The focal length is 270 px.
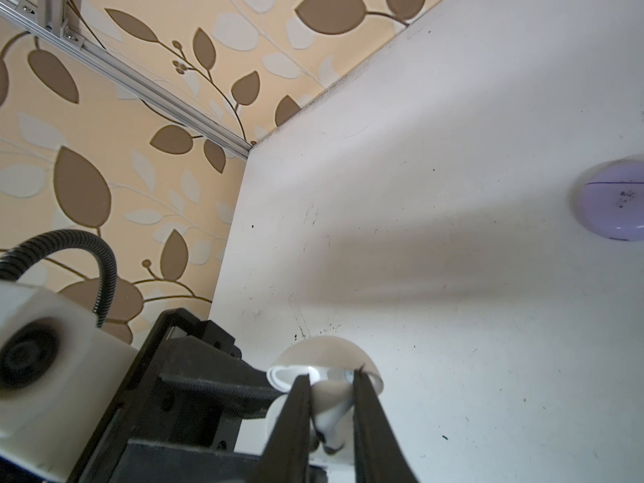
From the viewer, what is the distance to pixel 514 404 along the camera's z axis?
192 millimetres

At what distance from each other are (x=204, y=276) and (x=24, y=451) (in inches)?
24.17

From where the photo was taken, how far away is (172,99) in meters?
0.66

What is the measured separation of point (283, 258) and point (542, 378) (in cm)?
35.6

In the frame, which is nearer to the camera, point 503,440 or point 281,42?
point 503,440

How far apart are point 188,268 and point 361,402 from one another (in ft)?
2.21

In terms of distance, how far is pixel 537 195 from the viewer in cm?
21.8

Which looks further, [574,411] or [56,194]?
[56,194]

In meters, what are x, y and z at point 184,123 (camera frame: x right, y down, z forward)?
(-0.350, -0.282, 0.697)

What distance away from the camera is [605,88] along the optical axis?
0.20m

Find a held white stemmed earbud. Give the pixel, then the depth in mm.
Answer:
(330, 418), 94 mm

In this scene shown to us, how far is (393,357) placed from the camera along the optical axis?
269 millimetres

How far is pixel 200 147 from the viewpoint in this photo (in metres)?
0.72

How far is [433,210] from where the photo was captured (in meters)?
0.28

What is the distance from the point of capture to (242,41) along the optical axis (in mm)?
512

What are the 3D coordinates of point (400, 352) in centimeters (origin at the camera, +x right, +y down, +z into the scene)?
(7.7, 10.1, 26.5)

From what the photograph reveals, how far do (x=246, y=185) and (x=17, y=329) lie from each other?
2.072 feet
